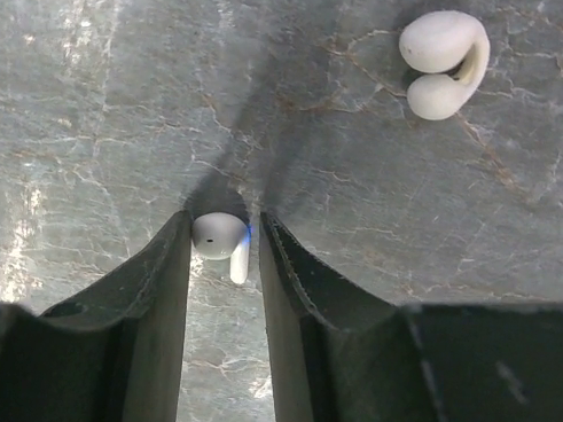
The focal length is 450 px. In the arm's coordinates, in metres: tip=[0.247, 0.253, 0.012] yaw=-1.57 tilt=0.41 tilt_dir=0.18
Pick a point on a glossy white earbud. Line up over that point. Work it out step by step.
Glossy white earbud: at (440, 39)
Going straight down, the gripper lands at: (224, 222)
Gap right in the picture: about 0.054 m
Gap up in the picture: about 0.063 m
Picture right, in the arm's axes = (cos(yaw), sin(yaw)) = (cos(-1.57), sin(-1.57)) = (0.001, -1.000)
Picture up, in the arm's axes = (-sin(yaw), cos(yaw)) = (1.000, 0.001)
Move = gap right * picture right + gap up * picture up = 0.054 * (0.001, -1.000) + 0.063 * (1.000, 0.001) = (0.063, -0.054) m
New position = tip + move = (0.247, 0.253) + (0.063, -0.054) = (0.310, 0.199) m
Length of the move = sqrt(0.063^2 + (-0.054)^2) = 0.083 m
Lined up before moving (within 0.02 m)? 0.083 >= 0.02, so no
